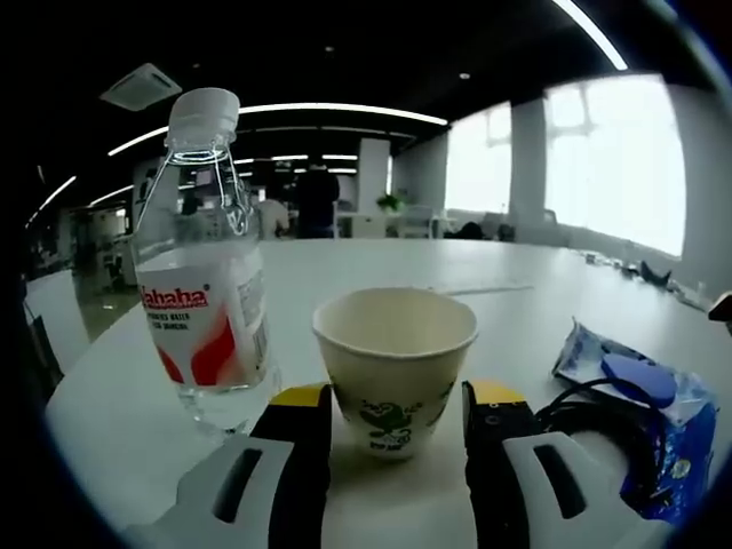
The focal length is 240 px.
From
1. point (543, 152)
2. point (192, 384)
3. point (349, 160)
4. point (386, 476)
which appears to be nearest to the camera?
point (192, 384)

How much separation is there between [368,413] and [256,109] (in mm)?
4241

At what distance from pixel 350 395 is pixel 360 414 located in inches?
0.41

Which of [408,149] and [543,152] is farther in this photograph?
[408,149]

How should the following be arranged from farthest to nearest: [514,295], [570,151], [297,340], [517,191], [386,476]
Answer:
[517,191], [570,151], [514,295], [297,340], [386,476]

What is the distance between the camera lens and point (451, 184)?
4.128m

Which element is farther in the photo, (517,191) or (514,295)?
(517,191)

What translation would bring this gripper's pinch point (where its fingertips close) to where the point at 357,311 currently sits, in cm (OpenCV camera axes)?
(-1.5, -3.4, 0.5)

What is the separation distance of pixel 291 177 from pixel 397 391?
10.776 feet

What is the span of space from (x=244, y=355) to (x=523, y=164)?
11.011 ft

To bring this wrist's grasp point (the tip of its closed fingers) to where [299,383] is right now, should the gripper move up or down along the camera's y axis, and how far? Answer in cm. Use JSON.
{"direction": "down", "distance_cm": 2.7}

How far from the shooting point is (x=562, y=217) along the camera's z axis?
2.125 m

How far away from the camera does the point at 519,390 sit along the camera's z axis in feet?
0.532

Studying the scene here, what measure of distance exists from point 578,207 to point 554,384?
2.678 metres

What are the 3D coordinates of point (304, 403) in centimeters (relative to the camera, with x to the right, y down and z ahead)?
(-3.4, 4.9, 8.5)

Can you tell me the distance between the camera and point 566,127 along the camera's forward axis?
1760mm

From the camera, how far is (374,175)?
532.0 centimetres

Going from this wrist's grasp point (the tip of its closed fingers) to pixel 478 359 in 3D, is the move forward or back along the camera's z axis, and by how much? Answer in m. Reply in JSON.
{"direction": "forward", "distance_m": 0.083}

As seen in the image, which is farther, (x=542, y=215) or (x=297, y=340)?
(x=542, y=215)

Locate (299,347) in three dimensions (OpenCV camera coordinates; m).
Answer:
(-0.087, 0.062, 0.214)

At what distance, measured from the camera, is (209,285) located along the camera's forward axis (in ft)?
0.209

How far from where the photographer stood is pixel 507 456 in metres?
0.049

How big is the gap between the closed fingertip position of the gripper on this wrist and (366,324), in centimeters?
3.0

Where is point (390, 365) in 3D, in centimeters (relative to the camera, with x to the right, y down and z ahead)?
(0.0, 2.9, 8.1)

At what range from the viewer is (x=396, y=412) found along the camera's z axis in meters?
0.088

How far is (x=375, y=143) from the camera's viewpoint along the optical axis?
16.815 ft

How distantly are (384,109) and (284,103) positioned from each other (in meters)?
1.617
